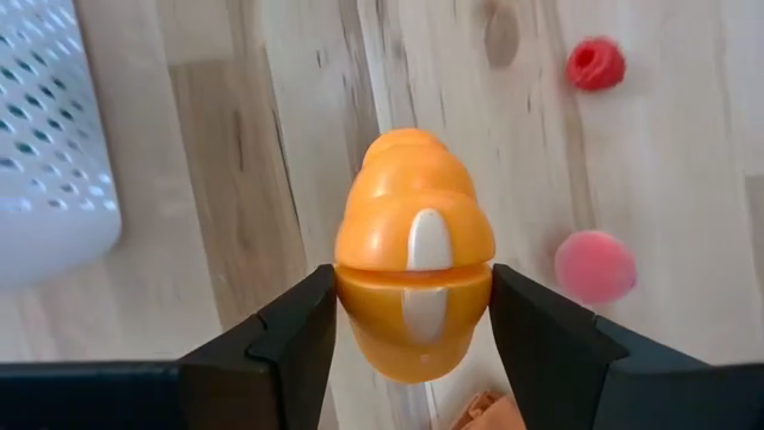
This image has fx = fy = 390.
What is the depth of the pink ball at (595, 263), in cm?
17.9
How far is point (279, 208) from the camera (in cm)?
17.8
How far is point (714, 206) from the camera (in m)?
0.196
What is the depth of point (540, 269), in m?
0.190
